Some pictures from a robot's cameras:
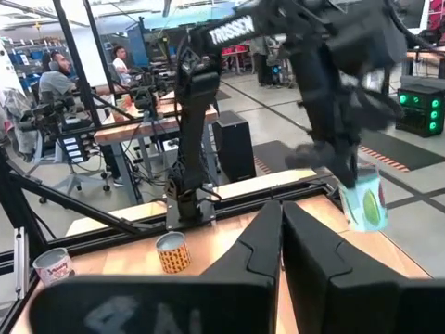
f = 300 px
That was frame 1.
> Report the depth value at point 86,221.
0.9 metres
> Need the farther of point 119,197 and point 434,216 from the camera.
Point 119,197
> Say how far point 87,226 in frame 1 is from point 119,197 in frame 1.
2.0 metres
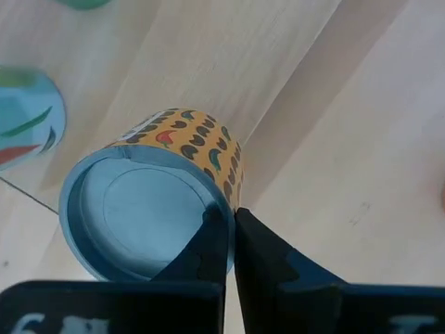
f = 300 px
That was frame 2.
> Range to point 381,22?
0.2 metres
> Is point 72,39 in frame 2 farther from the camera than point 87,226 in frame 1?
Nope
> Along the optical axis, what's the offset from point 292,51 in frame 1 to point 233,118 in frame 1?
2.6 metres
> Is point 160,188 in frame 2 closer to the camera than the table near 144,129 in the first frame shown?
Yep
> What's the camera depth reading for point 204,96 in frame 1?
0.6 metres
